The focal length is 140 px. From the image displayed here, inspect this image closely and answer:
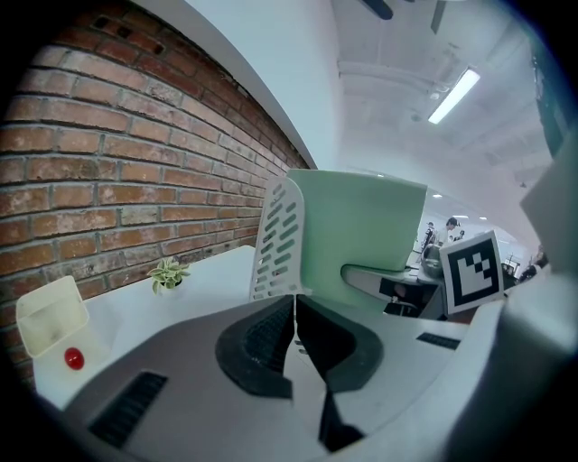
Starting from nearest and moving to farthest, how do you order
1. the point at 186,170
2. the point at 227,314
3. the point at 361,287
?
the point at 227,314, the point at 361,287, the point at 186,170

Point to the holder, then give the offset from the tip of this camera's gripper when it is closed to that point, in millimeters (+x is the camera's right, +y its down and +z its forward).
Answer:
(278, 239), offset (-31, -33, 126)

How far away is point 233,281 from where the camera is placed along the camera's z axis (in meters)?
0.390

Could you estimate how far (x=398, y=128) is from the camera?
2094mm

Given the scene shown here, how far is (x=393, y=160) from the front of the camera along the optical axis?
2.370 metres

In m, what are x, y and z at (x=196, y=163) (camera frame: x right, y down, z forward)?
(-0.323, -0.218, 0.384)

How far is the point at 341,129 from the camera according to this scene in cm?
221.4

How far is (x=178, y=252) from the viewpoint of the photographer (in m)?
0.402

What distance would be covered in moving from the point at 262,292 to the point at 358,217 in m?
0.233

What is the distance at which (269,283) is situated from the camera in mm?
252

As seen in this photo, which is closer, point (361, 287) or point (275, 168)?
point (361, 287)

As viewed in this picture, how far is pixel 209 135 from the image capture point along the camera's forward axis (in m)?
0.389

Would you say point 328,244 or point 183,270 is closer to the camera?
point 328,244

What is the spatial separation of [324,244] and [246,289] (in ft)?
0.975

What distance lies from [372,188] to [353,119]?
3.471 m

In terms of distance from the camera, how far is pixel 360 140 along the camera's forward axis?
8.222 ft

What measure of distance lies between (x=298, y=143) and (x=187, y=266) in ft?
3.071

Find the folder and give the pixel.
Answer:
(361, 226)

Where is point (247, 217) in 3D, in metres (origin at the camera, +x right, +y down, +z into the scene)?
(-0.246, -0.060, 0.748)
